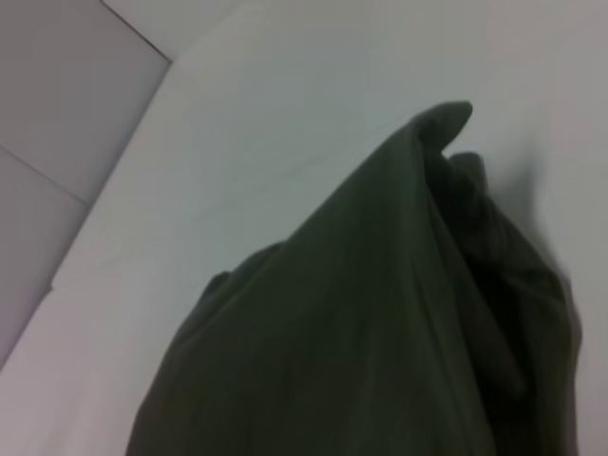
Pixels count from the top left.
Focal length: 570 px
Between the spot at 16,116 and the spot at 127,27, the one that comes first in depth is the spot at 16,116.
From the viewpoint of this photo, the spot at 85,114 is 1.074 m away.
The camera's distance to the spot at 167,131 is greater than its distance to the spot at 41,393 by 0.287 m.
In camera coordinates, the spot at 506,364 has a depth of 0.242 m.
In camera coordinates, the spot at 512,277 has a depth of 0.267 m.
The direct distance between the spot at 85,114 and the spot at 127,27 works out to 0.234 m.
